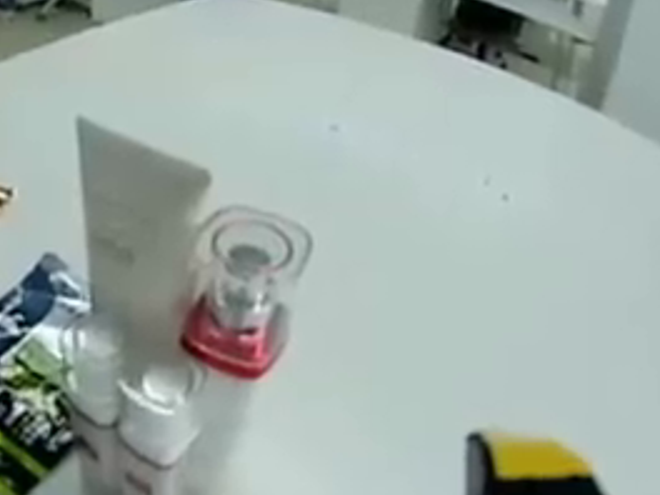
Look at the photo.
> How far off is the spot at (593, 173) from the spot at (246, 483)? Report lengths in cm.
69.1 cm or so.
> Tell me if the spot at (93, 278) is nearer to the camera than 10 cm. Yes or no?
no
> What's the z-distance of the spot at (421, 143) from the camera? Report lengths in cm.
65.8 cm from the camera.
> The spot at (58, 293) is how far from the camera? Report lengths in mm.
It's 330 mm away.
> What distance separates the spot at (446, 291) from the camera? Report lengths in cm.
About 44.3 cm from the camera.
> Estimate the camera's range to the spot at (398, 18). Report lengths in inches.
Maybe 88.1 in.
